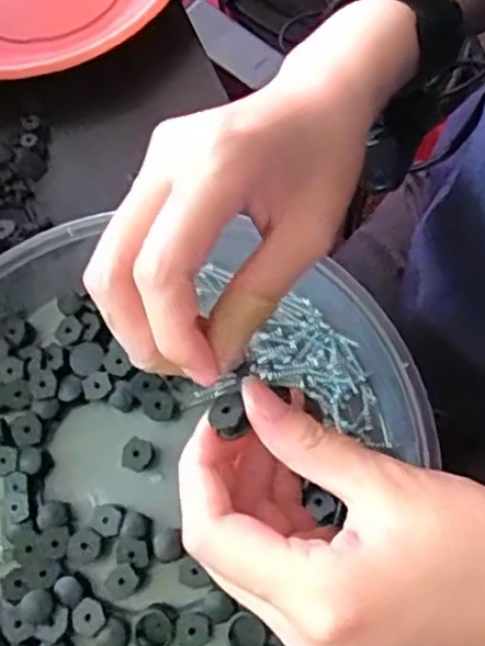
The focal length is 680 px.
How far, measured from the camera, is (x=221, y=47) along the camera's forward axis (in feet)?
2.211

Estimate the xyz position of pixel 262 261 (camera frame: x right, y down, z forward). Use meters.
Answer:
(0.008, -0.021, 0.224)

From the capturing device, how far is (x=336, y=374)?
1.030 ft

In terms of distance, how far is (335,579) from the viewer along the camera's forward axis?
19.6 centimetres

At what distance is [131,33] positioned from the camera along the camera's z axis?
1.215 ft

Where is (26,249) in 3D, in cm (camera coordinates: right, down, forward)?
(-9.6, -3.5, 31.8)

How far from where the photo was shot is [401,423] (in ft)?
1.015

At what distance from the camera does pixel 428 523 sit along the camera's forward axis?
0.691ft

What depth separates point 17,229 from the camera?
1.195 feet

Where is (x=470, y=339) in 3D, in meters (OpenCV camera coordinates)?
(0.119, 0.008, 0.343)

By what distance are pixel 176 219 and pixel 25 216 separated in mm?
195

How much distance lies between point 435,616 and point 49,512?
0.573ft

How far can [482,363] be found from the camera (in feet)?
1.138

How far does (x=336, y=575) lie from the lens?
19.7cm
